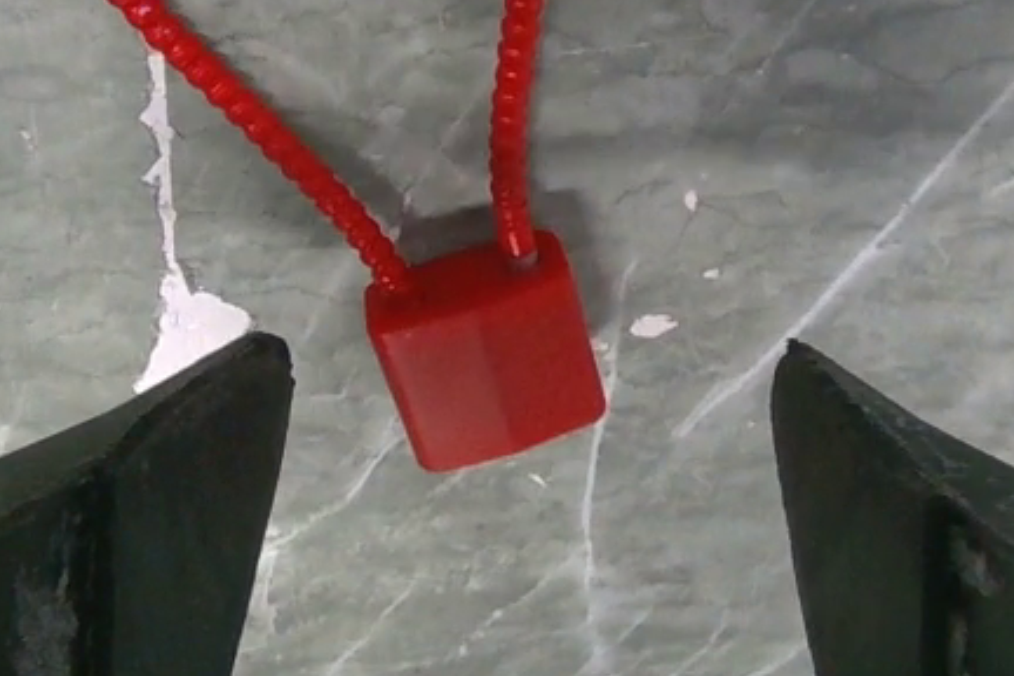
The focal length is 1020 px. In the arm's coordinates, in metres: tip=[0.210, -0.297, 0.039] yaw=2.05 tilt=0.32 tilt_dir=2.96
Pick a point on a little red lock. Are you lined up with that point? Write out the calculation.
Little red lock: at (487, 350)
Where the gripper would land: (518, 310)
Offset right in the picture ~ -0.005 m
Offset up in the picture ~ -0.006 m
Picture right, in the arm's axes = (cos(yaw), sin(yaw)) = (cos(2.05), sin(2.05)) = (-0.461, 0.887)
Picture up, in the arm's axes = (-sin(yaw), cos(yaw)) = (-0.887, -0.461)
Move = offset right * picture right + offset up * picture up = -0.005 * (-0.461, 0.887) + (-0.006) * (-0.887, -0.461) = (0.008, -0.002) m
Goal = tip + move = (0.210, -0.297) + (0.008, -0.002) = (0.218, -0.299) m
Length of the move = sqrt(0.008**2 + (-0.002)**2) = 0.008 m
Lined up (within 0.02 m)? 0.008 < 0.02, so yes
